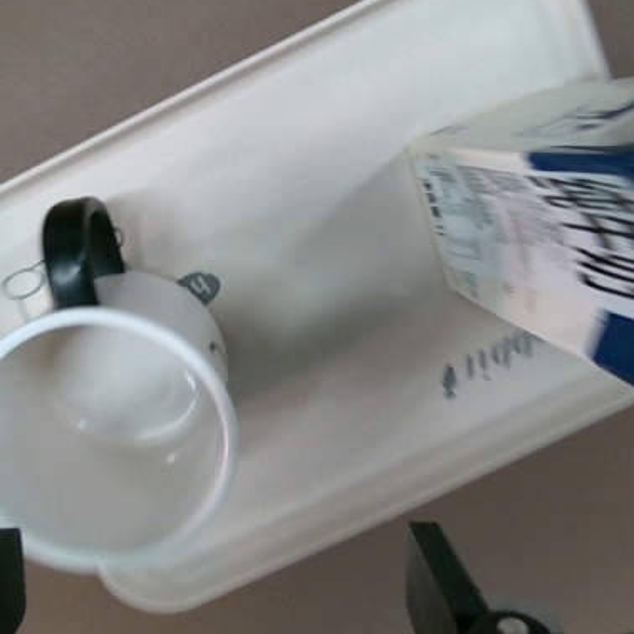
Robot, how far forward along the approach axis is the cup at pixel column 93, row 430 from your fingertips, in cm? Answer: 13.7 cm.
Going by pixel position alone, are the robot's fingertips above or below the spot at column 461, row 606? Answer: Above.
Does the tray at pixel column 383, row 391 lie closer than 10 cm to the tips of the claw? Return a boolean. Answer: False
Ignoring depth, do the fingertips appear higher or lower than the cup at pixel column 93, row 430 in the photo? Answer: Lower.
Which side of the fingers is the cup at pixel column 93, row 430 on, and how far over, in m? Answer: Left by 0.068 m.
